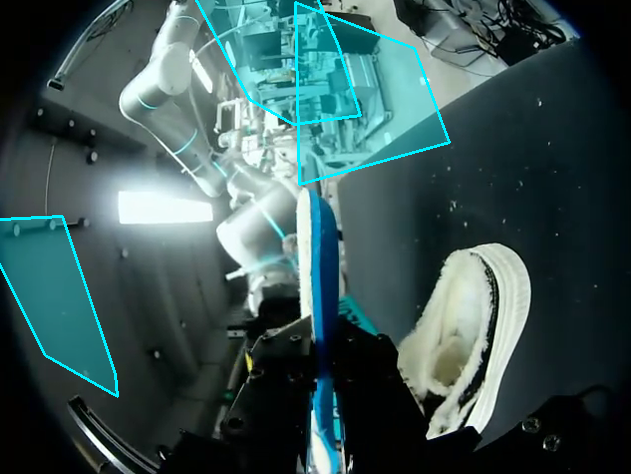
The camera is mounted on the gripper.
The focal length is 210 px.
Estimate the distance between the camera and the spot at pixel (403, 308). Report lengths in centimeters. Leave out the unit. 32.7
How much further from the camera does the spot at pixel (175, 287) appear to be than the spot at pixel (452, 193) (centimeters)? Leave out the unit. 281.7
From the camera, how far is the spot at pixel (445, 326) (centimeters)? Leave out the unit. 15.3
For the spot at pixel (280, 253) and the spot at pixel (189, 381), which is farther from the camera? spot at pixel (189, 381)
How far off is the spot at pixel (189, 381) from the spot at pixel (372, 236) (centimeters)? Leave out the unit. 399.7
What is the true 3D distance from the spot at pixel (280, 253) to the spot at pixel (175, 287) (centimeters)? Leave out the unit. 362.3
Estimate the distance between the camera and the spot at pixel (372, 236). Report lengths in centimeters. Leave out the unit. 44.4
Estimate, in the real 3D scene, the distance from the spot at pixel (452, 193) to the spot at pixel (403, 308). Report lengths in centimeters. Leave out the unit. 22.5
